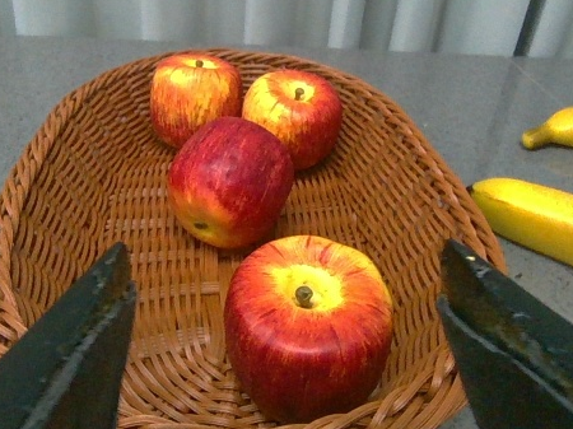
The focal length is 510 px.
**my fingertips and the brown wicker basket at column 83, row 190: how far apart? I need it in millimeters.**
239 millimeters

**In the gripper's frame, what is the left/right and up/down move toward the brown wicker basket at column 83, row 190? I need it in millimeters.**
99 millimeters to the left; 116 millimeters down

